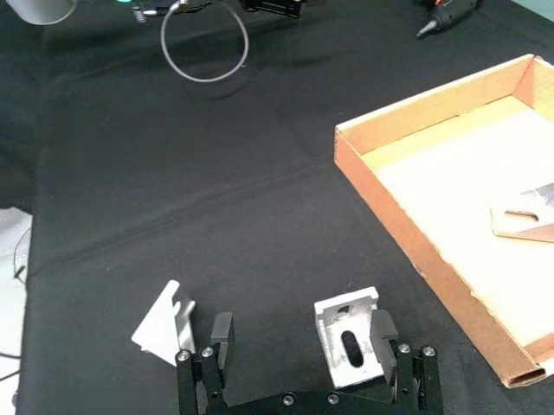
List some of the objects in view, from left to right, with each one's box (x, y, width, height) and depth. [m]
silver metal bracket: [132, 280, 64, 86]; 0.191 m
silver metal bracket: [314, 287, 69, 101]; 0.211 m
cardboard box: [335, 55, 219, 332]; 0.287 m

